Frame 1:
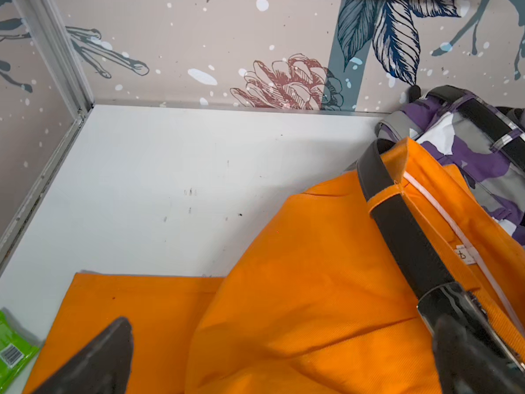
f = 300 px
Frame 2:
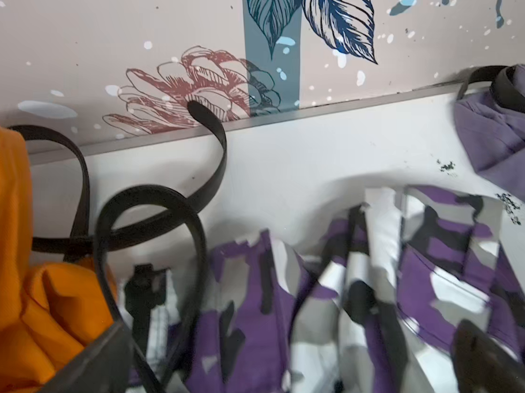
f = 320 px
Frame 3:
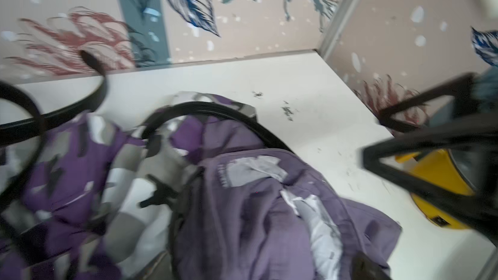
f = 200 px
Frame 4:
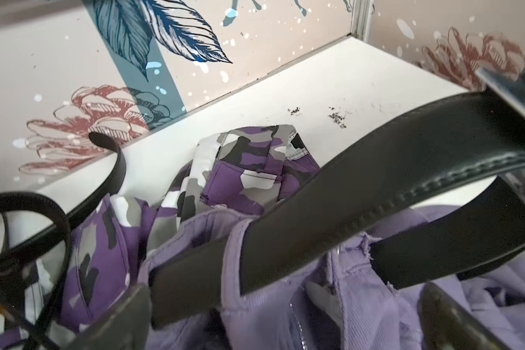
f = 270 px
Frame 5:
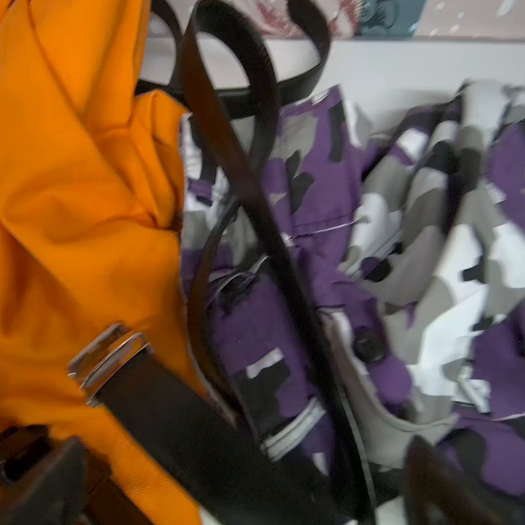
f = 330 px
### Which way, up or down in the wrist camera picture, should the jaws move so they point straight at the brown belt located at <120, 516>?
Down

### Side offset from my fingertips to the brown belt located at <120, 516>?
Left by 75 millimetres

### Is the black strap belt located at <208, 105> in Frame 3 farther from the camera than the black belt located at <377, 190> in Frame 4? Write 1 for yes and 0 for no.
1

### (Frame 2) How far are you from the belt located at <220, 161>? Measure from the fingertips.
Roughly 342 millimetres

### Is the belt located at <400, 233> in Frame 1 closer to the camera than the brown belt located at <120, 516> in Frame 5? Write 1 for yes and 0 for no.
0

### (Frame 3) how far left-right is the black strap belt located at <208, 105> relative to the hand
Left by 89 millimetres

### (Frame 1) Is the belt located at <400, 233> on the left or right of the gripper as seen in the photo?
Right

